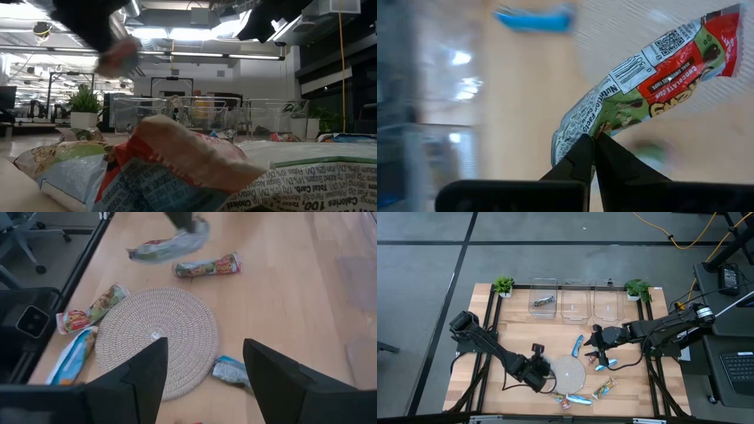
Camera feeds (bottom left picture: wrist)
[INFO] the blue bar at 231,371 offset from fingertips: right by 0.048 meters, then down by 0.103 meters, then forward by 0.121 meters
